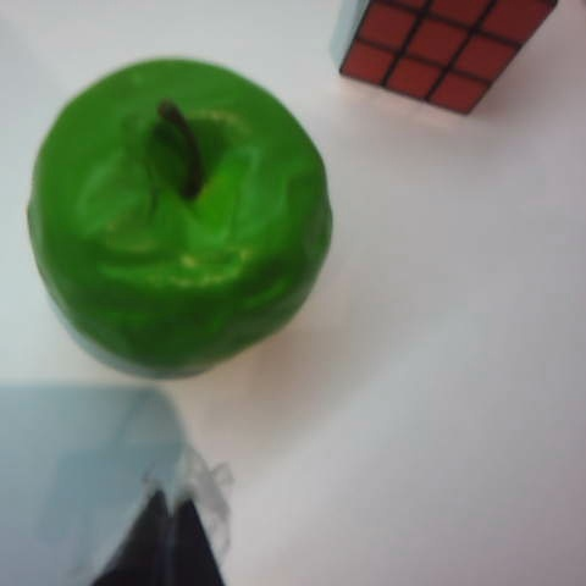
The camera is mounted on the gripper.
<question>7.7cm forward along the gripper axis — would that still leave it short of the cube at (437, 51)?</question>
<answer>yes</answer>
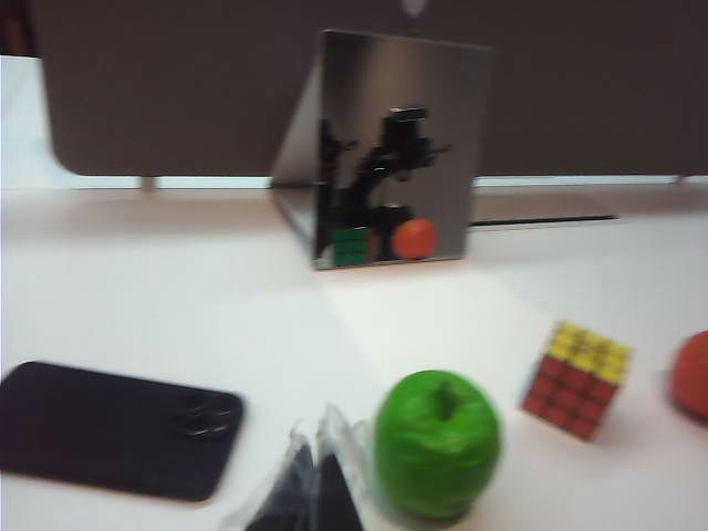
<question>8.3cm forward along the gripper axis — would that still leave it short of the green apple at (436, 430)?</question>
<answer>yes</answer>
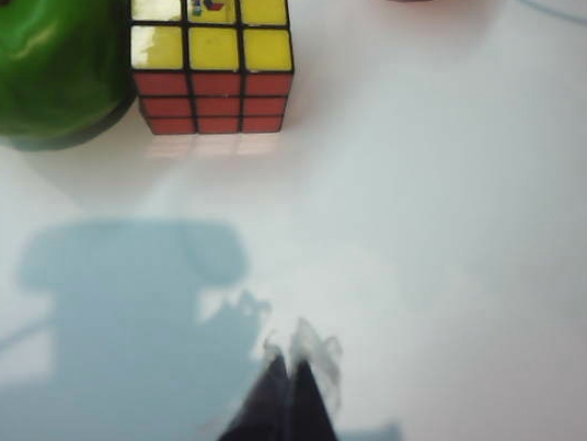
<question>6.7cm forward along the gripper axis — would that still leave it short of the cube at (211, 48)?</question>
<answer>yes</answer>
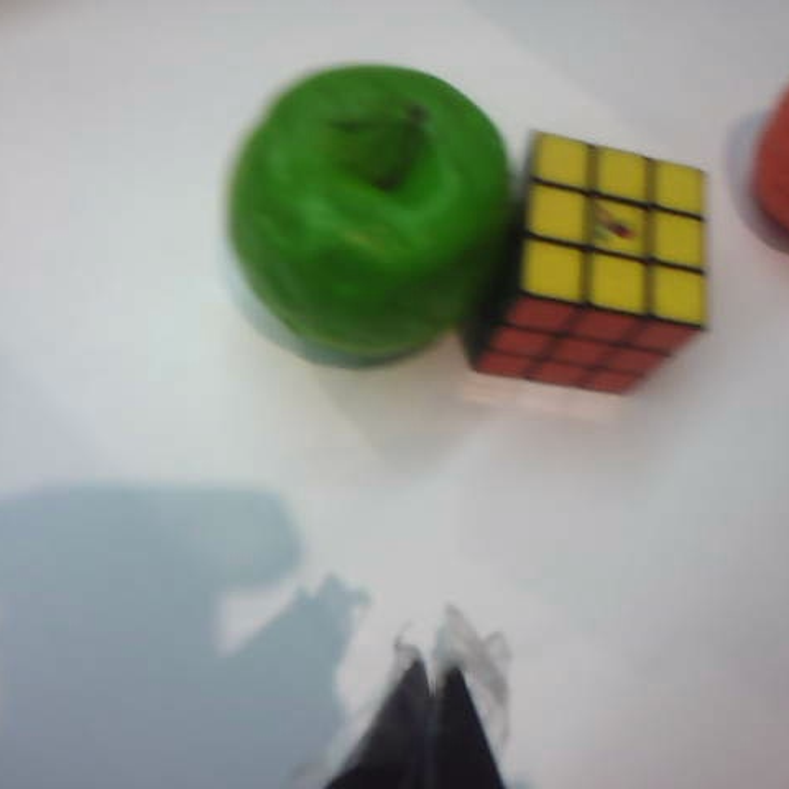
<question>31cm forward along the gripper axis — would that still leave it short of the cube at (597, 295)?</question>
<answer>no</answer>
